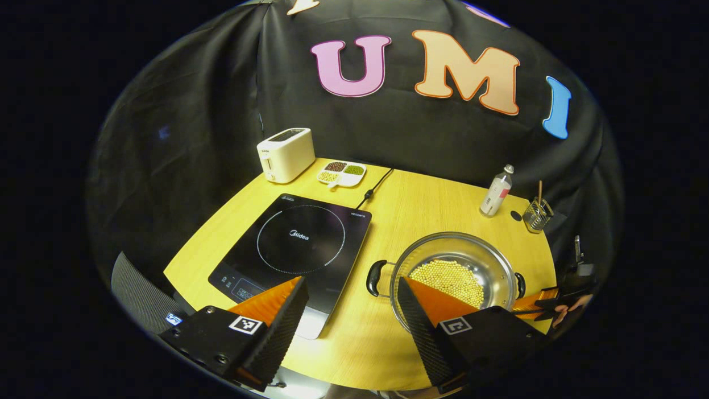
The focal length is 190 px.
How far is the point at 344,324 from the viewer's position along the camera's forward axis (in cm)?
23.6

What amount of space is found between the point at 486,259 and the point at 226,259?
1.758 ft

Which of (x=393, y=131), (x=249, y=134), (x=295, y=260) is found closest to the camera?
(x=295, y=260)

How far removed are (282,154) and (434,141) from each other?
486 millimetres

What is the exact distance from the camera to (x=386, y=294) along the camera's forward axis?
0.928ft

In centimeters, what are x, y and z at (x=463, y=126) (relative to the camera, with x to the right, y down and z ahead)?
(33.5, -25.7, 44.4)

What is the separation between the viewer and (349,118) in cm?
58.1

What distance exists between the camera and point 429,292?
106 millimetres

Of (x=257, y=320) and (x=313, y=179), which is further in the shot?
(x=313, y=179)

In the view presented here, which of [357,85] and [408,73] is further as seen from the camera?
[357,85]

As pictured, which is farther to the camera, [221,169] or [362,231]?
[221,169]

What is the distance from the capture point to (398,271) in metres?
0.255

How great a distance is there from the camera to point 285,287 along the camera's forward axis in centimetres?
11.5

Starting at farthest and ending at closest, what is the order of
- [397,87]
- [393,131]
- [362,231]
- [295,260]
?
1. [393,131]
2. [397,87]
3. [362,231]
4. [295,260]

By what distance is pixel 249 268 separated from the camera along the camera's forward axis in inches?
10.99

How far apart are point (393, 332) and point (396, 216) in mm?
314

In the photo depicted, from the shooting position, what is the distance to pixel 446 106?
16.77 inches

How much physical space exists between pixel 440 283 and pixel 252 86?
1029 mm

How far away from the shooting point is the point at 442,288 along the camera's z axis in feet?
0.891

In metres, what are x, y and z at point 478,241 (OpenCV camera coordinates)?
(0.247, 0.092, 0.292)

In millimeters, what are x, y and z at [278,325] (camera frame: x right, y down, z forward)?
(-41, 76, 68)

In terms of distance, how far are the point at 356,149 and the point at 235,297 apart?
2.073 ft

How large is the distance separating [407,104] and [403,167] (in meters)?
0.258
